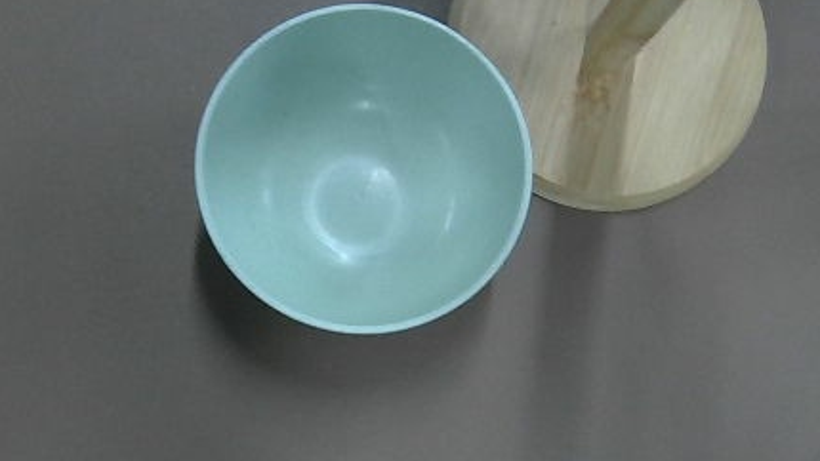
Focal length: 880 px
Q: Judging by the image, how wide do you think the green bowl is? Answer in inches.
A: 5.2
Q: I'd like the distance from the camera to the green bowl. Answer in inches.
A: 15.7
